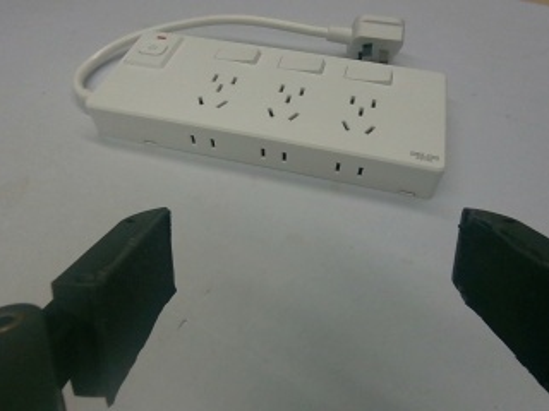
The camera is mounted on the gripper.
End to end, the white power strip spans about 21.1 cm.
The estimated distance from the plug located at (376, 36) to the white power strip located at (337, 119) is 8.3 cm.
